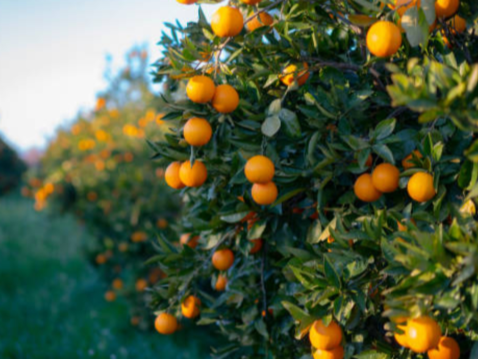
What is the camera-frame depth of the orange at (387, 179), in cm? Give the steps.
Edges: (385, 162), (385, 193)
Actual span parallel to the image plane ≈ 8.5 cm
Span in pixels = 193 - 162 = 31 px
Focal length ≈ 450 px
Distance = focal length × actual span / span in pixels = 450 × 8.5 / 31 = 123.4 cm
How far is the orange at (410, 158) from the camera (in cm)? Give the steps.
Edges: (403, 167), (420, 152)
Actual span parallel to the image plane ≈ 6.6 cm
Span in pixels = √((420 - 403)² + (167 - 152)²) = 23 px
Distance = focal length × actual span / span in pixels = 450 × 6.6 / 23 = 129.1 cm
